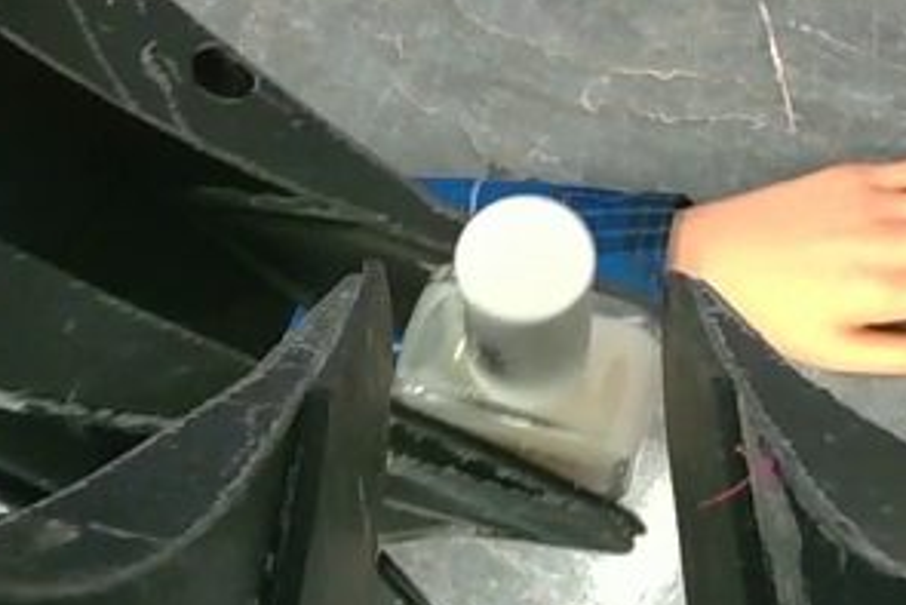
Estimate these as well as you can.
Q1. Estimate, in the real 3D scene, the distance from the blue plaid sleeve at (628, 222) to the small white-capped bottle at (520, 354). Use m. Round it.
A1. 0.40 meters

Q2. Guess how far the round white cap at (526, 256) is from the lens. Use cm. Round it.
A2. 13 centimeters

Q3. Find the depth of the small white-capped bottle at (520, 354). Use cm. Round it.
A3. 14 centimeters

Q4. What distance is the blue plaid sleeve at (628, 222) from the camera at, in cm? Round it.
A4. 54 centimeters

